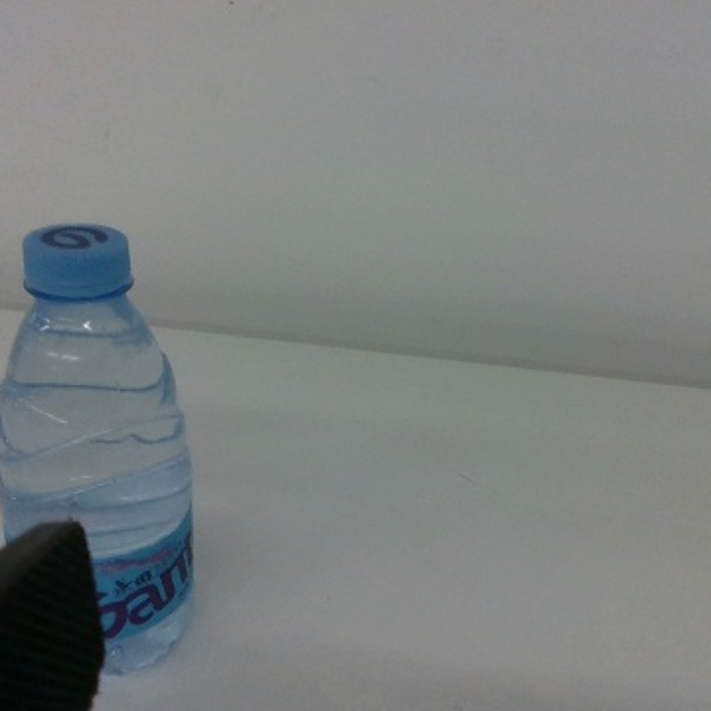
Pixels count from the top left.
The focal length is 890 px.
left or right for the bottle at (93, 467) That's left.
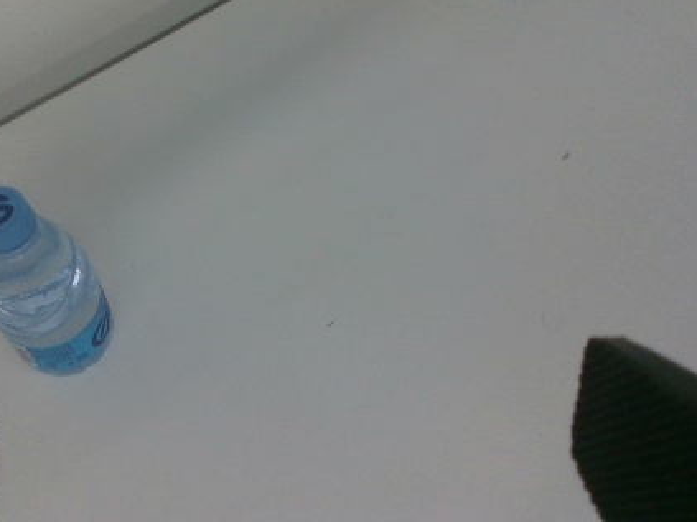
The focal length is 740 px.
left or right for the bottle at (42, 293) That's left.
